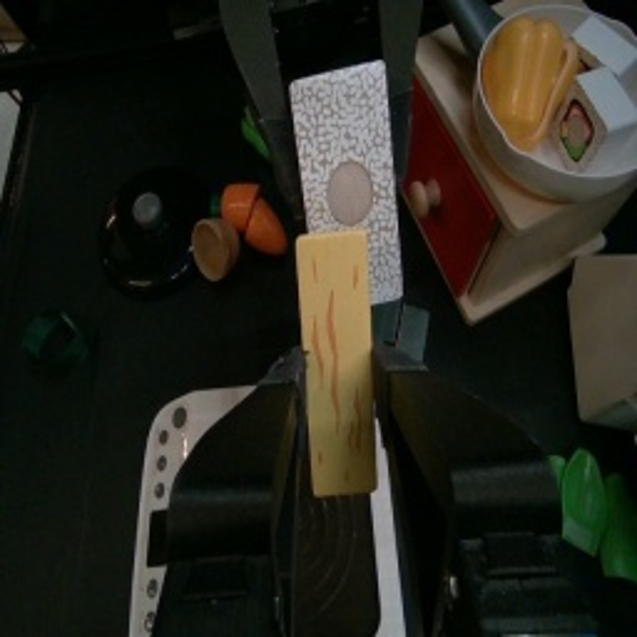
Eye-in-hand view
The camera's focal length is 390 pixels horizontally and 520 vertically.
please estimate depth for pixel (187, 439)
In metres, please.
0.343
Depth reading at pixel (503, 401)? In metres, please.
0.352
How far off is pixel (503, 401) from pixel (187, 439)? In metres, please.
0.284
